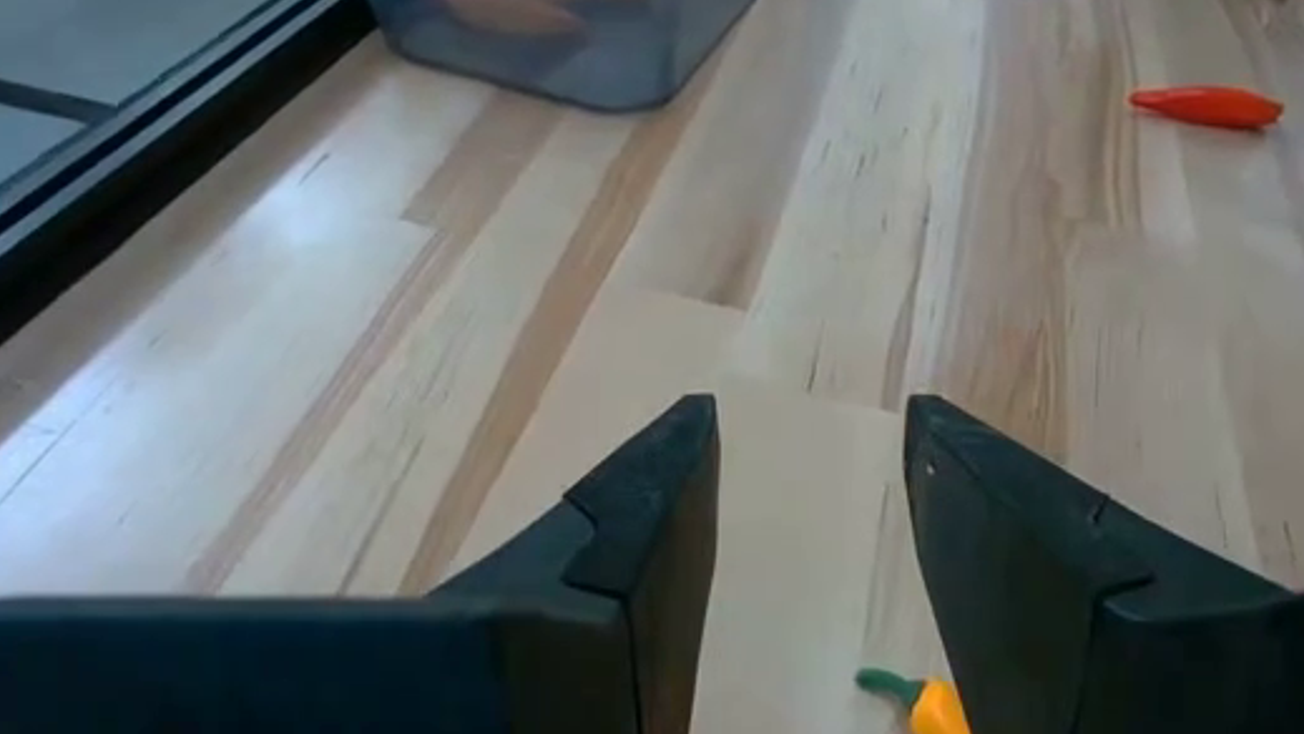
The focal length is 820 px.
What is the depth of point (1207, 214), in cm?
27.6
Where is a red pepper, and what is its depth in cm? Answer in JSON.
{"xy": [1204, 104], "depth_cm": 31.1}
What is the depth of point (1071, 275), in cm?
25.3
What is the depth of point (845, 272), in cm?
24.7
